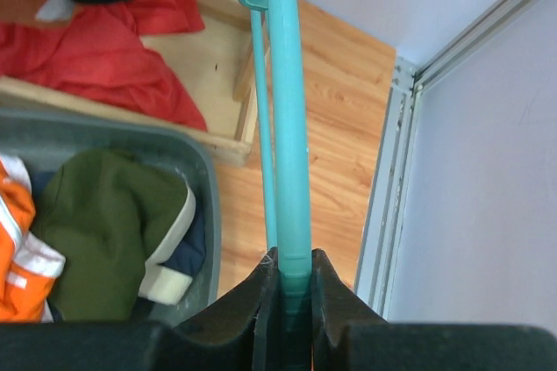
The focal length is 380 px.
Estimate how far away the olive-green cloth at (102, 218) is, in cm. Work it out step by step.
True size ≈ 17.2 cm
Edge pixels: (58, 310), (132, 158)
Size in the image = √((132 - 58)² + (310 - 158)²) = 169 px
Distance = focal length × true size / size in the image = 380 × 17.2 / 169 = 38.7 cm
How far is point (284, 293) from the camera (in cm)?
11.5
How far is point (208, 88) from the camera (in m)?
0.53
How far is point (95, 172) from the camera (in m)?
0.42
